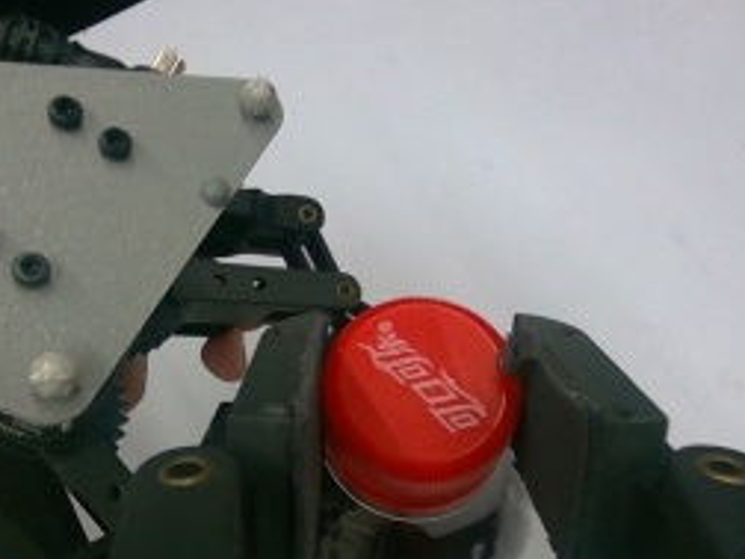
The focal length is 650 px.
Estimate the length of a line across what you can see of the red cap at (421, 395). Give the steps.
True size ~ 3.7 cm
Edges: (421, 300), (421, 513)
Size in the image = 513 - 300 = 213 px
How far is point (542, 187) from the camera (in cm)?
34.1
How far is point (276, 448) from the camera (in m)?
0.073
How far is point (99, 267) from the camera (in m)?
0.087
